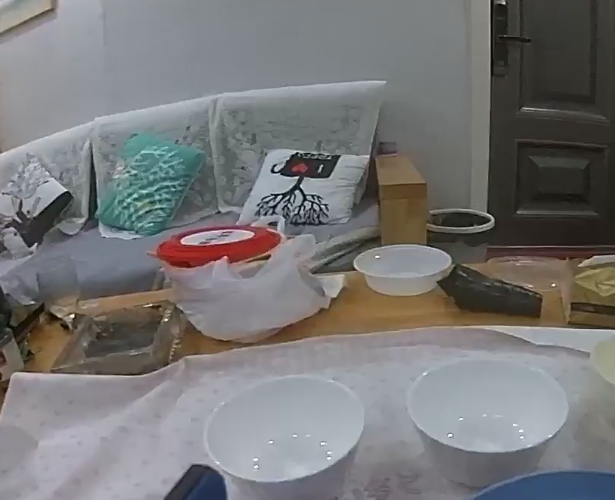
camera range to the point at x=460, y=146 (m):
1.80
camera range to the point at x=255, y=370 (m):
0.49
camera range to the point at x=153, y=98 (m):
1.85
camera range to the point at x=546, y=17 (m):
1.75
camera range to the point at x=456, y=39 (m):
1.67
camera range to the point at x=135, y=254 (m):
1.44
